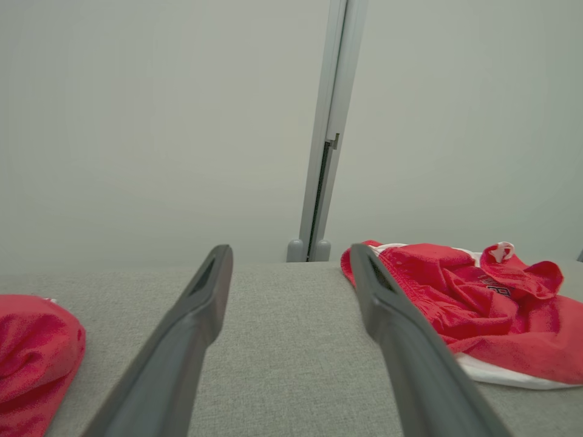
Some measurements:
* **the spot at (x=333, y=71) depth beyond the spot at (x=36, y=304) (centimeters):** 41
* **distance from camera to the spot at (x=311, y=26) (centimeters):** 55
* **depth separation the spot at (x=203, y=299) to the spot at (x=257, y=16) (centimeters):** 45
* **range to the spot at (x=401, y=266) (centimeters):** 35
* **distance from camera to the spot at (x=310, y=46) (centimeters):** 57
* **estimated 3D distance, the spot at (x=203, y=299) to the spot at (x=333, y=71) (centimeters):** 62
